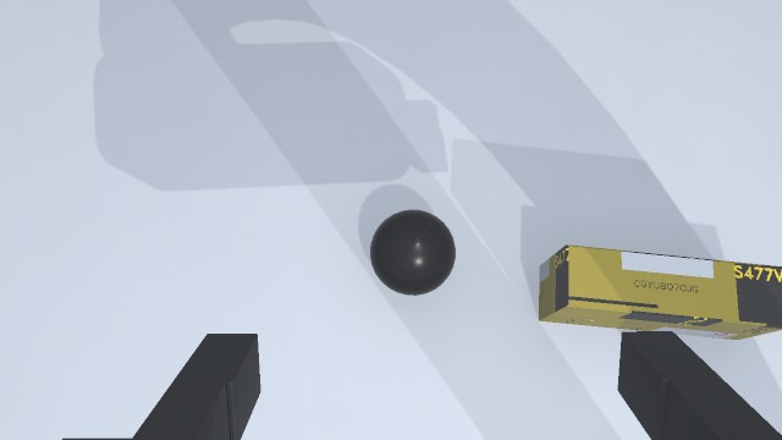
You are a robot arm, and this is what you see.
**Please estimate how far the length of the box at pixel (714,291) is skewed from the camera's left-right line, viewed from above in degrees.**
5

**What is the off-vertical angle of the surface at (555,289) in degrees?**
0

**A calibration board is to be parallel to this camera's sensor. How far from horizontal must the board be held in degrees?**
18

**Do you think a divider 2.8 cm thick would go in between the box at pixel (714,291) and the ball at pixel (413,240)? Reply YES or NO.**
YES

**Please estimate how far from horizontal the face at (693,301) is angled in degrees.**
0

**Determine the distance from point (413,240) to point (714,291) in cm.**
13.4

